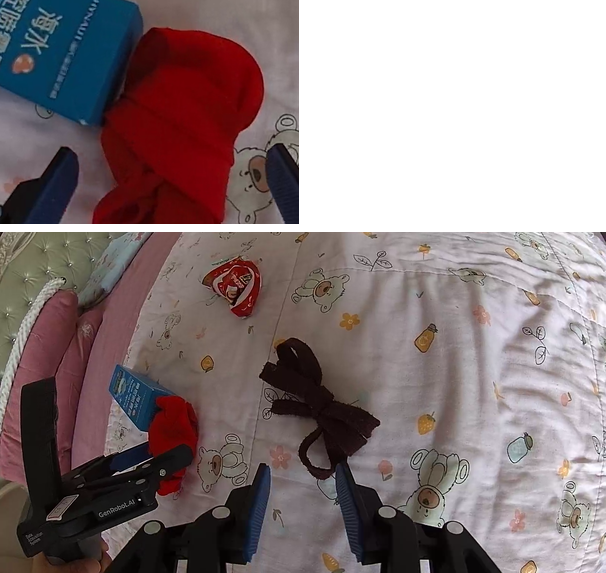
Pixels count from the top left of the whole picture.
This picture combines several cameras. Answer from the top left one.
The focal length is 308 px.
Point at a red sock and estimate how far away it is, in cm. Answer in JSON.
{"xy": [177, 136], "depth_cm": 10.1}
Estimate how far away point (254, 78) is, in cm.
11.4
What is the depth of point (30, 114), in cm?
13.5
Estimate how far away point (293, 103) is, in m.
0.153
